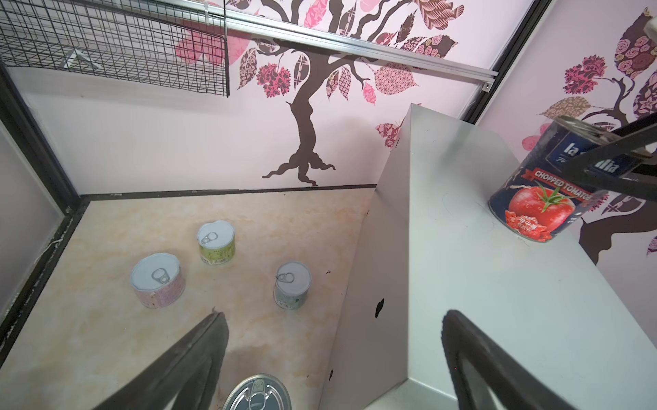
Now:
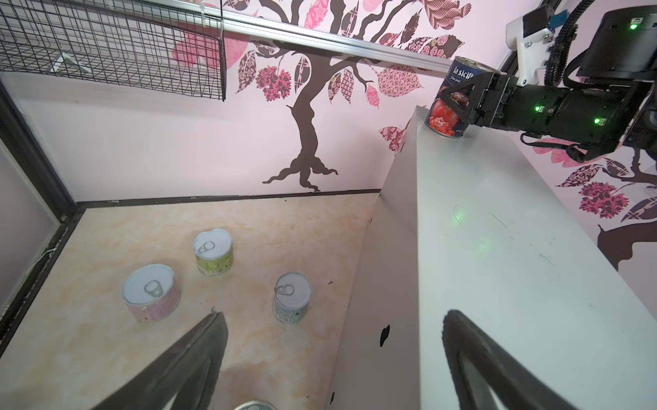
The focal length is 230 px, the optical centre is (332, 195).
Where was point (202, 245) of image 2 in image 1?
[205, 235]
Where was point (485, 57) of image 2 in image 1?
[477, 57]
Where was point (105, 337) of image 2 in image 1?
[114, 321]
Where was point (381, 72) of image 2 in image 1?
[377, 70]
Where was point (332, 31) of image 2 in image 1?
[330, 30]
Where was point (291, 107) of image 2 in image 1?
[290, 103]
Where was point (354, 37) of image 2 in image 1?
[352, 36]
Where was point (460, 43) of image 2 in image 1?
[453, 43]
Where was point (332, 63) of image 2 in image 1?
[330, 61]
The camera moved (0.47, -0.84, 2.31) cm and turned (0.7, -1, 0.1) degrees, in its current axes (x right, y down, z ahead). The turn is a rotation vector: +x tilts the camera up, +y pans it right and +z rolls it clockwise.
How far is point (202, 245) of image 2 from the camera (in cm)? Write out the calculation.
In image 1: (205, 235)
Lens distortion: small
Without the rotation = (205, 235) rotated by (-0.7, 1, -0.1) degrees = (210, 238)
Shift in x = 210 - 202 = 8 px, too small to triangulate
Estimated depth: about 47.6 cm
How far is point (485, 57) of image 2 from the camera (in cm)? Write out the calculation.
In image 1: (477, 57)
Lens distortion: small, but non-square pixels can throw off triangulation
Estimated depth: about 70.8 cm
